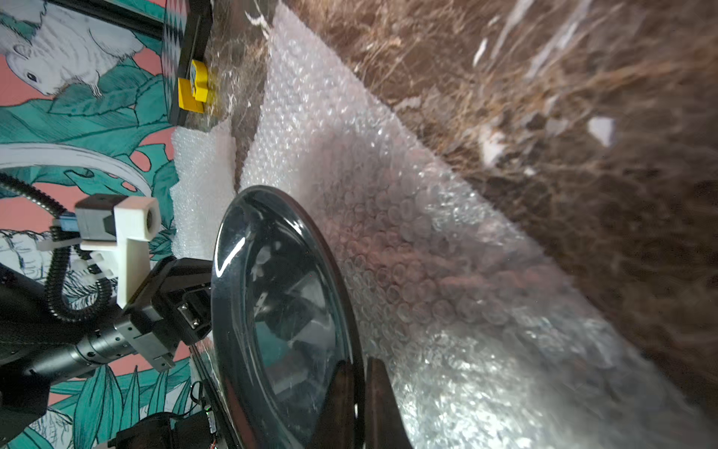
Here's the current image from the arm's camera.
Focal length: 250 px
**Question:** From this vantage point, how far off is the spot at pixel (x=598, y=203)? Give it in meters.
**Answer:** 0.075 meters.

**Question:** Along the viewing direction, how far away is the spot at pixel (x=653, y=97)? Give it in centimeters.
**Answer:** 6.6 centimeters.

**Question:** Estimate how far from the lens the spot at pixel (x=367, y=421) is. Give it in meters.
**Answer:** 0.068 meters.

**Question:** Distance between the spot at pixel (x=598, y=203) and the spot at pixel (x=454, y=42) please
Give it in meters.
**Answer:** 0.077 meters.

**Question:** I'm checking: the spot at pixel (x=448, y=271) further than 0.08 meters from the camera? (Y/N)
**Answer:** Y.

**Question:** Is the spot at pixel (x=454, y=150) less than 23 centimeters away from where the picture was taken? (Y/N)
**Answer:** Y.

